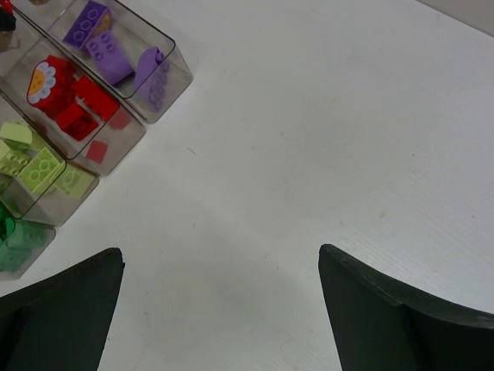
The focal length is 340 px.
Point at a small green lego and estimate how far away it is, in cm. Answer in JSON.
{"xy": [4, 159], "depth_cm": 38.4}
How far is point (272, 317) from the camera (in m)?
0.32
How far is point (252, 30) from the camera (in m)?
0.39
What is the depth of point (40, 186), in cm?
37.6
